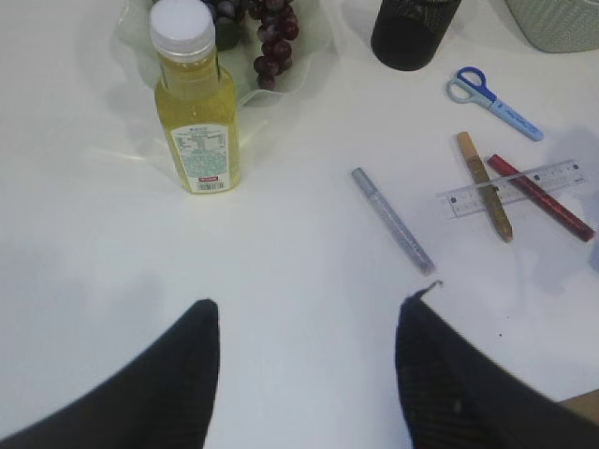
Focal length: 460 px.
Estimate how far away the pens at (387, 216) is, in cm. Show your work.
Actual size ≈ 12.9 cm
Edges: (353, 170), (430, 273)
Size in the image = sqrt((430 - 353)^2 + (273 - 170)^2) = 129 px
Depth = focal length * actual size / size in the image = 460 * 12.9 / 129 = 46.0 cm
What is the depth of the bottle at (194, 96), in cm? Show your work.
Actual size ≈ 5.9 cm
Edges: (154, 99), (235, 93)
Size in the image = sqrt((235 - 154)^2 + (99 - 93)^2) = 81 px
Depth = focal length * actual size / size in the image = 460 * 5.9 / 81 = 33.5 cm
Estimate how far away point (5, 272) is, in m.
0.412
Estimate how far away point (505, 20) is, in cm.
59.4
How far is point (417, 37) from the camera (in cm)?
50.3
